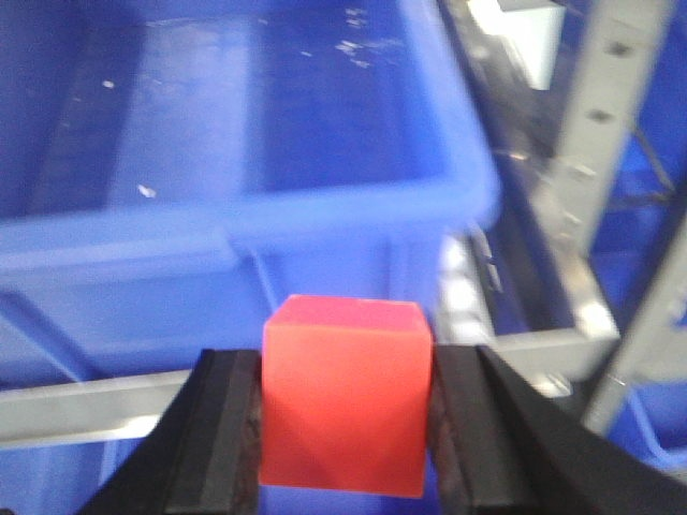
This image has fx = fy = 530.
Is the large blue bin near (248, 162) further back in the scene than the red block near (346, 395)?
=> Yes.
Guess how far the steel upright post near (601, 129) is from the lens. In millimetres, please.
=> About 406 millimetres from the camera.
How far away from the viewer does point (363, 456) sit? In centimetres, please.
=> Looks like 10.7 centimetres.
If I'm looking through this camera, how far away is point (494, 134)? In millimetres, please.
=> It's 474 millimetres away.
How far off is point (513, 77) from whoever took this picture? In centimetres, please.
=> I'd say 53.2 centimetres.
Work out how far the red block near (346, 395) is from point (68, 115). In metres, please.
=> I get 0.534 metres.
